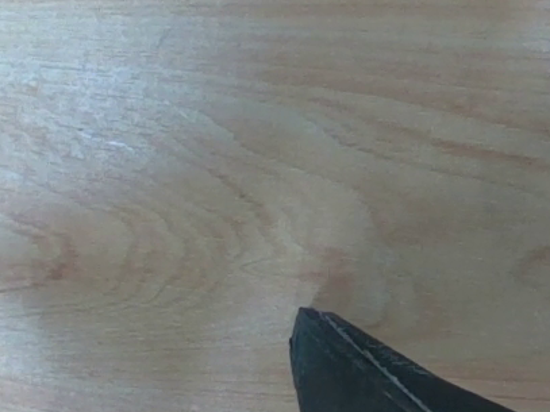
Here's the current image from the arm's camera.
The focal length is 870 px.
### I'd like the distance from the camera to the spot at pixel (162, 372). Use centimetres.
roughly 16.1cm

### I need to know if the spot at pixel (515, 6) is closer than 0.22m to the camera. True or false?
true

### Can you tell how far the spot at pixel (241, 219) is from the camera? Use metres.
roughly 0.153m

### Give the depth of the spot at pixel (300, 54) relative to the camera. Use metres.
roughly 0.147m

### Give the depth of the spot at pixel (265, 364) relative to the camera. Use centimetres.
roughly 15.8cm

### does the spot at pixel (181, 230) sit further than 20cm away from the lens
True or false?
false

